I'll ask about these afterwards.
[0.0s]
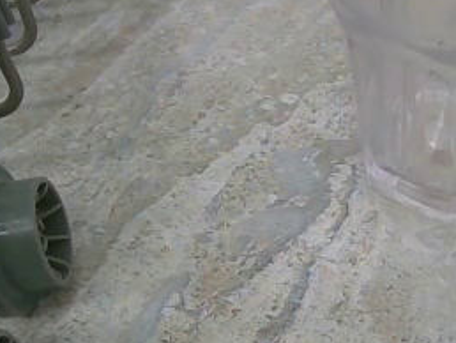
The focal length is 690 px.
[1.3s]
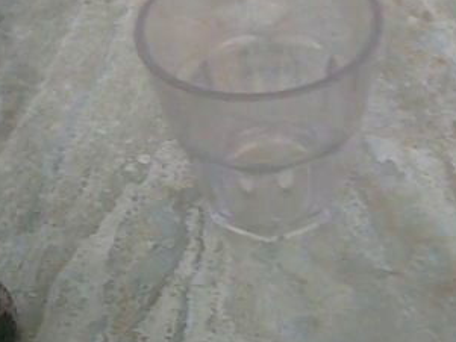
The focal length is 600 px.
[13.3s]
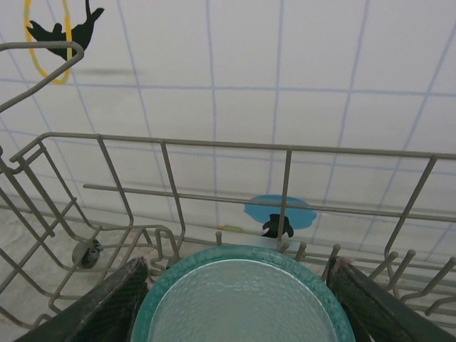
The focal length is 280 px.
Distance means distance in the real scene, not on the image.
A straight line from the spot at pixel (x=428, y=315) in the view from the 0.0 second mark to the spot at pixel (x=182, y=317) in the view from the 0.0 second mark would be 5.9 centimeters long.
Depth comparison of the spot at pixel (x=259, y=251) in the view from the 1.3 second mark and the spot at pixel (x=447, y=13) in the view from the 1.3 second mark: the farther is the spot at pixel (x=447, y=13) in the view from the 1.3 second mark.
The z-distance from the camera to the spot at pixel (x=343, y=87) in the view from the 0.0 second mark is 23.1 centimeters.
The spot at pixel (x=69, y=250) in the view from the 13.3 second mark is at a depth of 35.8 centimeters.
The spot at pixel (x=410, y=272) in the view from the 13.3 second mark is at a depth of 30.9 centimeters.
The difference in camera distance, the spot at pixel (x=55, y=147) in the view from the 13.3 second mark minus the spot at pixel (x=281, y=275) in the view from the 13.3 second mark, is 28.8 centimeters.
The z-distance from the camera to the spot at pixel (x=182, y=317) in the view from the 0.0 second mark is 16.7 centimeters.
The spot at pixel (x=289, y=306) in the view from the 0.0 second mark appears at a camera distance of 16.4 centimeters.
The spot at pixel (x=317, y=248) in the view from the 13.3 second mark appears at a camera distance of 35.9 centimeters.
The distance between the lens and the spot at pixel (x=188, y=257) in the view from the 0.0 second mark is 18.2 centimeters.
